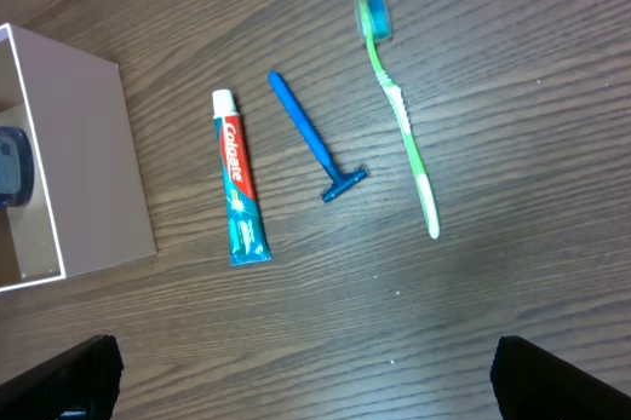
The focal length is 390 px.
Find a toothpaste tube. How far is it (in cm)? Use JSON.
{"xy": [246, 229], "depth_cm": 33.0}
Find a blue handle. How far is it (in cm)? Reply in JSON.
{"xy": [281, 90], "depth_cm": 31.5}
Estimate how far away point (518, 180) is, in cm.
28.0
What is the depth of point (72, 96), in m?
0.31
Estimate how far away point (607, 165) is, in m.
0.26
